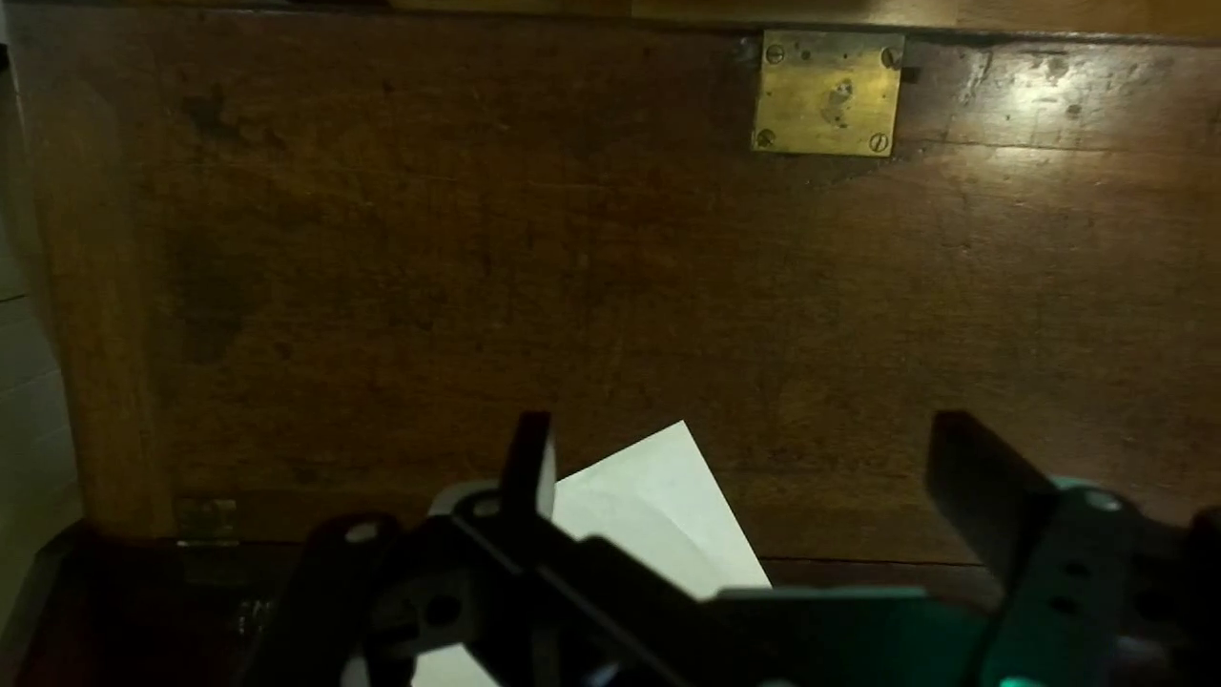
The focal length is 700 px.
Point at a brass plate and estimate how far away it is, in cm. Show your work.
Location: (828, 72)
Edges: (759, 90), (896, 95)
Size in the image = sqrt((896 - 759)**2 + (95 - 90)**2) = 137 px
Actual size ~ 7.7 cm
Distance = focal length * actual size / size in the image = 700 * 7.7 / 137 = 39.3 cm
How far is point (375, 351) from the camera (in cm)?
43.5
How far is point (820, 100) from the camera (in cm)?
39.6
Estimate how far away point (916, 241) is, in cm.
41.5
